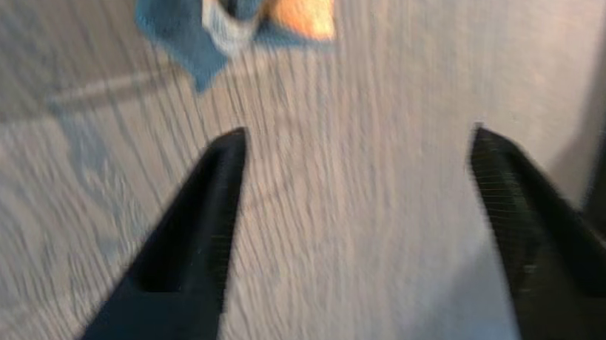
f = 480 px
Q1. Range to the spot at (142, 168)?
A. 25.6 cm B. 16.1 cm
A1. A

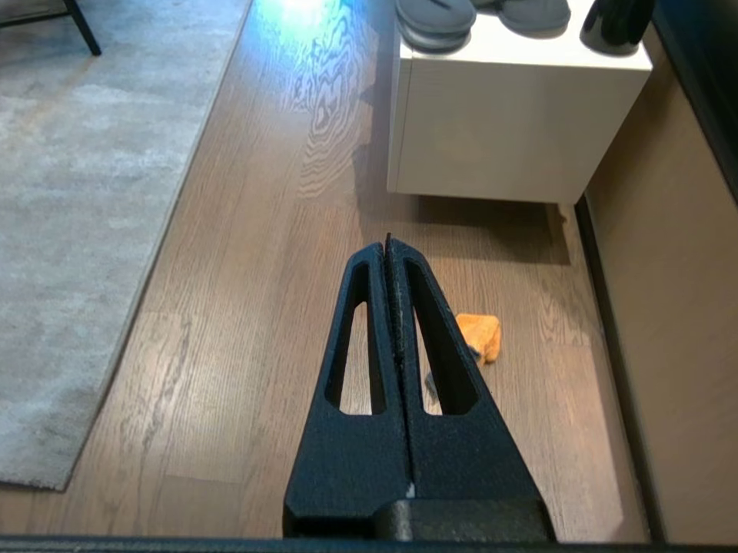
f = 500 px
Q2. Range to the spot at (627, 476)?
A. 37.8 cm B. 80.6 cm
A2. B

